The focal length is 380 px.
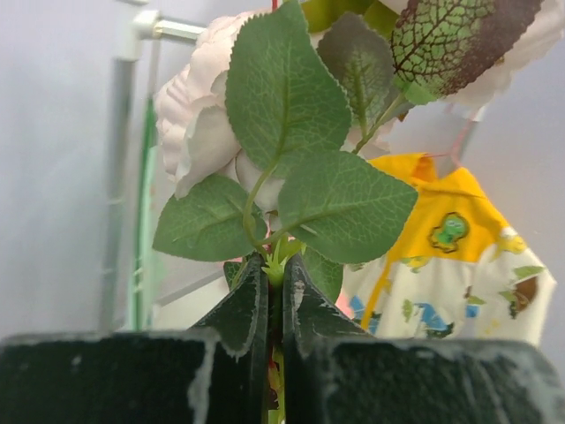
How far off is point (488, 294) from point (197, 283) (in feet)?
1.96

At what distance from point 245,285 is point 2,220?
21.03 inches

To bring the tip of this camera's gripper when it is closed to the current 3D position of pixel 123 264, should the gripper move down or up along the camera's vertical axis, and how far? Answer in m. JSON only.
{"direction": "down", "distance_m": 0.046}

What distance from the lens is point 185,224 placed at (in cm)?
11.4

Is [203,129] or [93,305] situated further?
[93,305]

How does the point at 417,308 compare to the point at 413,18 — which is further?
the point at 417,308

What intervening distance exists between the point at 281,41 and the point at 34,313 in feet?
2.22

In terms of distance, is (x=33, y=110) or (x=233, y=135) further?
(x=33, y=110)

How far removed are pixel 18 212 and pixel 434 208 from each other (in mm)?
590

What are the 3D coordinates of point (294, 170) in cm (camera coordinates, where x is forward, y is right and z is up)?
(10.1, 0.3, 1.1)

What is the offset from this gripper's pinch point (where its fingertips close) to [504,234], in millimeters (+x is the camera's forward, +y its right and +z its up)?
(347, 292, -10)

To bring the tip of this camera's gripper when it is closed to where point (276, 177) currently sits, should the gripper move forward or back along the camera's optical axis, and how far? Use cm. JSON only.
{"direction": "back", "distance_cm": 4.4}

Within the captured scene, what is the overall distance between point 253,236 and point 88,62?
0.50 meters

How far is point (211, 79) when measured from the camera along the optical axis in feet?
0.34

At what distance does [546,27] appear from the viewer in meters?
0.09

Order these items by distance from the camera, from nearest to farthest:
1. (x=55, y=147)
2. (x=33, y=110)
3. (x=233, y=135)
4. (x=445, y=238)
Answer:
1. (x=233, y=135)
2. (x=33, y=110)
3. (x=55, y=147)
4. (x=445, y=238)

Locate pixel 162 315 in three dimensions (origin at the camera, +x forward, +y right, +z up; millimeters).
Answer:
(762, -240, -208)

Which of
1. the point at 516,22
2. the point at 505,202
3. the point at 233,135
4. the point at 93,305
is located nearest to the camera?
the point at 516,22

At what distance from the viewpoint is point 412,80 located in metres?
0.09

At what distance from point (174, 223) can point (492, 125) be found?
0.62 m

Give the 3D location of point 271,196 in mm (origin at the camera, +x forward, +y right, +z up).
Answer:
(108, -3, 4)

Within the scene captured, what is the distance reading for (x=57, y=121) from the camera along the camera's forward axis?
0.50 m

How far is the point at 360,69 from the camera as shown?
0.292 feet

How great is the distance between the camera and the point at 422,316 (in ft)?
1.95

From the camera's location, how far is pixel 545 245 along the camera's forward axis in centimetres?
59.3

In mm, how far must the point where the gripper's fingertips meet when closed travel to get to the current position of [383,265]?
524

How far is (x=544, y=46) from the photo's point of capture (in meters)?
0.10
